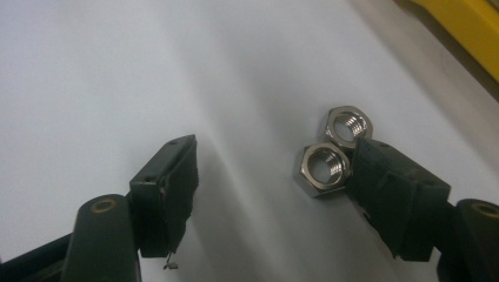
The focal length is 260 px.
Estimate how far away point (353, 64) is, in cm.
13.8
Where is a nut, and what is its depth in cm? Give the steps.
Pixel: (323, 174)
Opposite edges: (296, 176), (348, 160)
Size in the image = sqrt((348 - 296)^2 + (176 - 160)^2) = 54 px
Real size ≈ 2.2 cm
Depth = focal length * real size / size in the image = 260 * 2.2 / 54 = 10.6 cm
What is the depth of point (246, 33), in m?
0.139
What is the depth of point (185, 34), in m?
0.136
